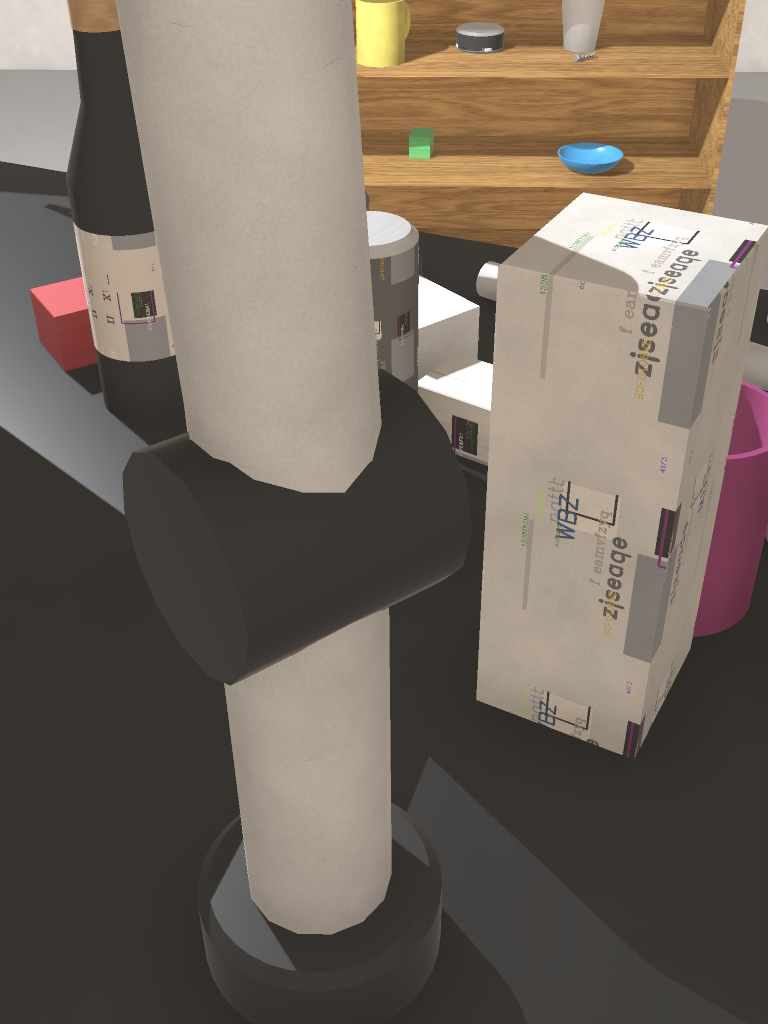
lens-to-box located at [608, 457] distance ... 39.9 centimeters
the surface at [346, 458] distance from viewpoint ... 27.1 centimeters
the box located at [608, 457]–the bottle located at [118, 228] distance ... 33.4 centimeters
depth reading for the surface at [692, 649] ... 52.2 centimeters
